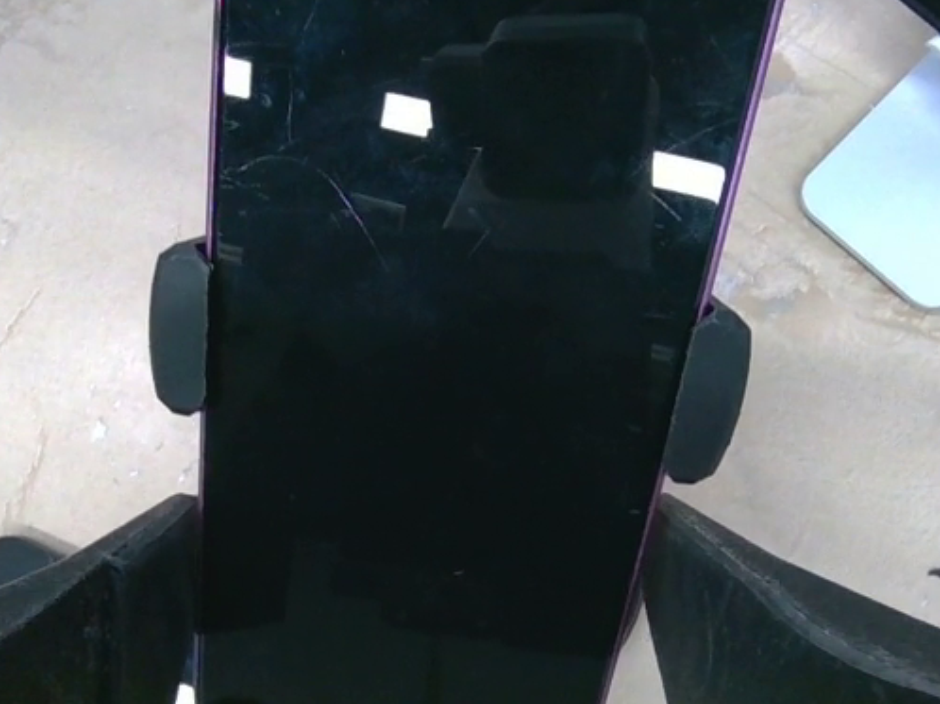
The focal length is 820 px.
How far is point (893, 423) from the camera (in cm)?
28.4
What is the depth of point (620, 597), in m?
0.13
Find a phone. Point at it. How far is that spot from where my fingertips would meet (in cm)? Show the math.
Where the fingertips would meet: at (419, 510), depth ≈ 15.0 cm
Phone: at (482, 112), depth ≈ 10.6 cm
Ahead = object depth - fingertip depth = 10.6 - 15.0 = -4.4 cm
Right of the fingertips ≈ 0.9 cm
Down from the fingertips ≈ -5.6 cm
Total distance = sqrt(ahead^2 + right^2 + down^2) = sqrt((-4.4)^2 + 0.9^2 + (-5.6)^2) = 7.2 cm
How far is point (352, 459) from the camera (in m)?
0.12
